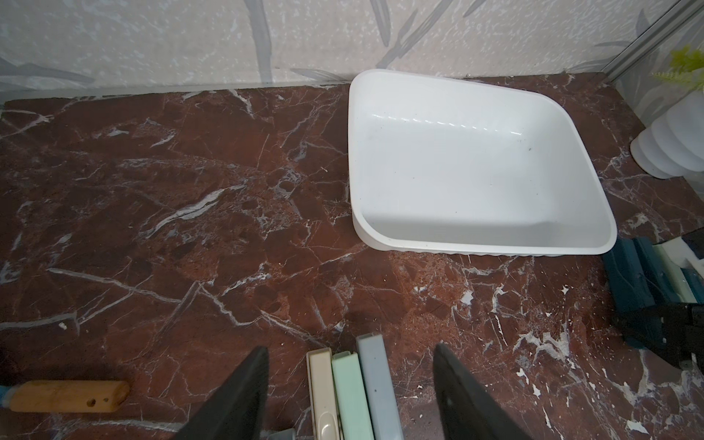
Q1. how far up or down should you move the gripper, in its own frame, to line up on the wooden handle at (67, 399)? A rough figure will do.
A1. Shift 14 centimeters down.

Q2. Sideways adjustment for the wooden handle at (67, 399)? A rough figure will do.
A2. 24 centimeters to the left, roughly.

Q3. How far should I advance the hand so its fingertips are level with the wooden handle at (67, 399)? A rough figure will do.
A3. Estimated 6 centimeters.

